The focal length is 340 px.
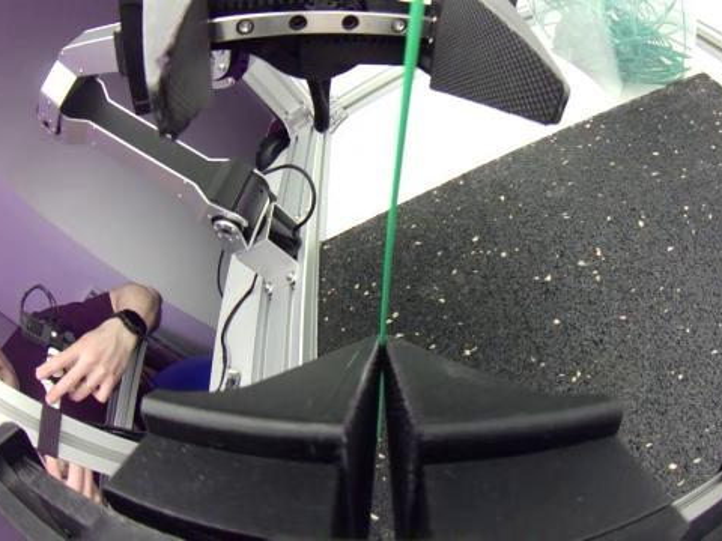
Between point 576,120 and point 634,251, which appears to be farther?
point 576,120

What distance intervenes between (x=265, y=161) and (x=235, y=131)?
5.617 ft

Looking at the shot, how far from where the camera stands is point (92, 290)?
107.0 centimetres

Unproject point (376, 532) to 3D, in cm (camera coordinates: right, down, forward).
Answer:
(0.8, 21.7, 22.1)

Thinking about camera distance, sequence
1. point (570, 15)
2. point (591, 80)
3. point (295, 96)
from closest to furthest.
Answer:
1. point (570, 15)
2. point (591, 80)
3. point (295, 96)

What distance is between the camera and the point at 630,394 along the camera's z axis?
0.170 metres

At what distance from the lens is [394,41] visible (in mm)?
113

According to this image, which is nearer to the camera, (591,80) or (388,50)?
(388,50)

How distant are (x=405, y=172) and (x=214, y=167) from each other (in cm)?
24.7

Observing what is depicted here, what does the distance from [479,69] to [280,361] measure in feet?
1.093

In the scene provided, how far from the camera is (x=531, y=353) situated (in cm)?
23.2

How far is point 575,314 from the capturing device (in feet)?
0.736

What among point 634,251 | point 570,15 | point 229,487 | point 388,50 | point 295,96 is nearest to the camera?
point 229,487

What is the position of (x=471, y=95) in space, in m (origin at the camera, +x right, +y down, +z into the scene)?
(0.035, -0.057, 0.097)

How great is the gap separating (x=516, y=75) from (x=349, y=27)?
0.071 metres

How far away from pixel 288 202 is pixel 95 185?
1188 millimetres

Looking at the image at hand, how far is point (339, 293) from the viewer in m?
0.386

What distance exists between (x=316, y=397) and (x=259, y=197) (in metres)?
0.352

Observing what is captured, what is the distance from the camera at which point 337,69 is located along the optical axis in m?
0.124

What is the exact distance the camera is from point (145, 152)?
0.291 m

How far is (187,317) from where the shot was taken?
1360 millimetres

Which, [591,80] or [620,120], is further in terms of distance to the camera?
[591,80]

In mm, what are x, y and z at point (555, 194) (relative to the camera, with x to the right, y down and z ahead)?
(186, -72, 284)
